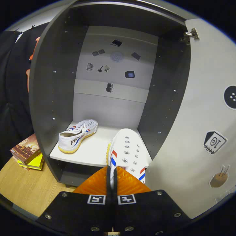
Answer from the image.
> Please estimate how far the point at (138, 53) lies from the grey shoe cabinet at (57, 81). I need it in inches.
15.6in.
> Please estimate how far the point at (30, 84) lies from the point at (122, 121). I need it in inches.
17.6in.
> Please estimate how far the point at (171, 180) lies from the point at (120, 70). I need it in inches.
20.0in.
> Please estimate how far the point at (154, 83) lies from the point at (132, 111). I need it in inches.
7.5in.
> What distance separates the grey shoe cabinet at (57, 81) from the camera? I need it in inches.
10.8in.
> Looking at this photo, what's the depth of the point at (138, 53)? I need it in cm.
42.2cm.
